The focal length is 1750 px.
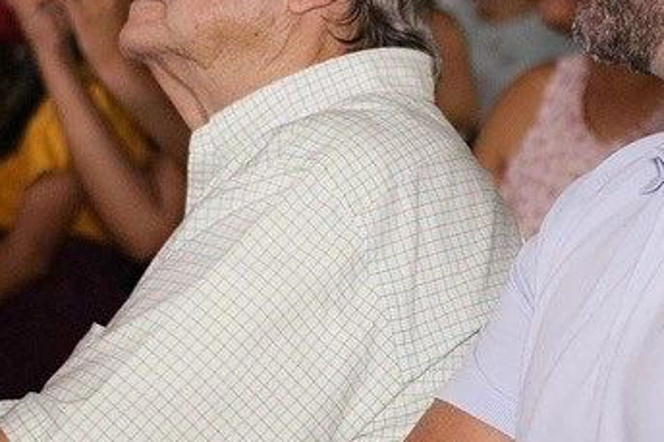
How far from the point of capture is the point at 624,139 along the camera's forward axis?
3066mm

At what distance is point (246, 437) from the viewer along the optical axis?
59.2 inches

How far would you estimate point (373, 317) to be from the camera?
1.58m

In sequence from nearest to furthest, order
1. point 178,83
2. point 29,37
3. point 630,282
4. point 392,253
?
point 630,282 < point 392,253 < point 178,83 < point 29,37

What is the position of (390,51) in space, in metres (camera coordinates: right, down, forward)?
(0.06, -0.18, 1.81)

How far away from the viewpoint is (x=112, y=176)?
2.97 metres

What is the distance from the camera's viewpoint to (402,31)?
1948 mm

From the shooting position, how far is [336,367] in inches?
61.2

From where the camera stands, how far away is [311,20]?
1899mm

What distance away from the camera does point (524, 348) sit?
1.49 metres

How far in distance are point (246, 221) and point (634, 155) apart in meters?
0.35

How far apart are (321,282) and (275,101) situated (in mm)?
295

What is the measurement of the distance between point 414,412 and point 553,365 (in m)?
0.28

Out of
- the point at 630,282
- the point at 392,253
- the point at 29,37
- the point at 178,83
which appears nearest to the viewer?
the point at 630,282

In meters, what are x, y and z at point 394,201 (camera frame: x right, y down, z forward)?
(0.06, -0.02, 1.61)

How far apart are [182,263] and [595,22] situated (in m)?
0.42

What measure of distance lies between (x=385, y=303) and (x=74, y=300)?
1777 mm

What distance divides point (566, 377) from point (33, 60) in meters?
2.47

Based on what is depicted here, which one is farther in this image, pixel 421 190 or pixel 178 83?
pixel 178 83

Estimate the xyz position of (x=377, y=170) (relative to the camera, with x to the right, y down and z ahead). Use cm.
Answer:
(4, -5, 161)

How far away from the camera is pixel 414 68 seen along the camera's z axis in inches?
72.1

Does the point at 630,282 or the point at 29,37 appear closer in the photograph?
the point at 630,282
